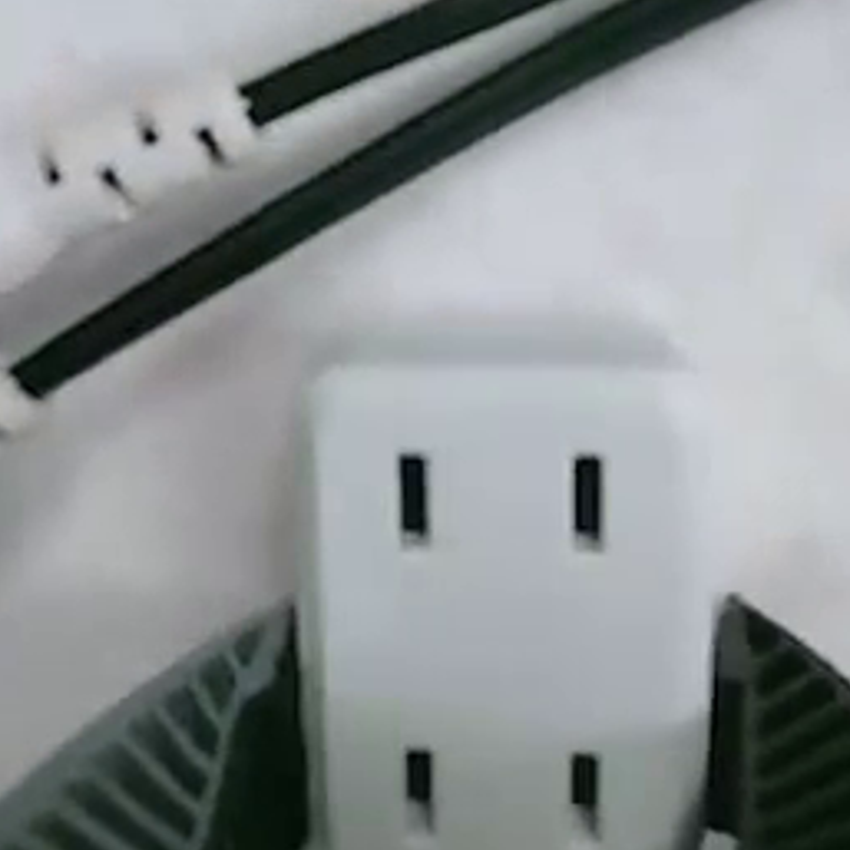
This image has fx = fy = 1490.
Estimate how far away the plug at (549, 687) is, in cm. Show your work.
Real size ≈ 2.9 cm
Edge pixels: (310, 680), (710, 692)
Size in the image = sqrt((710 - 310)^2 + (692 - 680)^2) = 400 px
Distance from the camera = focal length * real size / size in the image = 1490 * 2.9 / 400 = 10.8 cm
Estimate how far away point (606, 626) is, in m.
0.104
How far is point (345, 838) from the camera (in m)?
0.110
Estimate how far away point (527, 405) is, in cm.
10.1
